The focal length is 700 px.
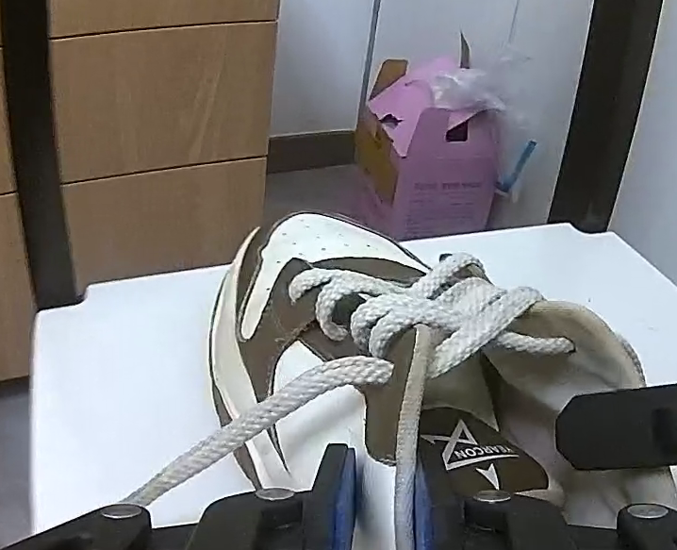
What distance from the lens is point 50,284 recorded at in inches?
12.53

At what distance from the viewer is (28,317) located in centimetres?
70.4

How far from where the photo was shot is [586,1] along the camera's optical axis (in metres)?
0.688

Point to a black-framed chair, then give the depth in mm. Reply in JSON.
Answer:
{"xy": [108, 382], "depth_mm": 285}

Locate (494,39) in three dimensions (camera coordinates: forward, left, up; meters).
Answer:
(0.855, -0.196, 0.303)

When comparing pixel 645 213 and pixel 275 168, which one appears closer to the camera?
pixel 645 213

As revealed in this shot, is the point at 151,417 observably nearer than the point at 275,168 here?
Yes

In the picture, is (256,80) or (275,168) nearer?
(256,80)

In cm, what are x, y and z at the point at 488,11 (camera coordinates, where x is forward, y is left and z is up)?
(85.6, -19.0, 34.1)

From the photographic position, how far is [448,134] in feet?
2.685

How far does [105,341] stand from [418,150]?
0.574 m

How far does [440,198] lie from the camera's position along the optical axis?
33.57 inches

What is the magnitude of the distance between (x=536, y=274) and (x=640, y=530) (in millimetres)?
301

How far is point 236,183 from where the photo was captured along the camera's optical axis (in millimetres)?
715

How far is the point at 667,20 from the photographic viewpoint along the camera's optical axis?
23.32 inches

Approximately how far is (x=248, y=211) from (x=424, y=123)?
0.771 ft

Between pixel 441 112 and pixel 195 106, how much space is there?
0.305 m

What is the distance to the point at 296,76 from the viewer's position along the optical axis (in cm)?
118.0
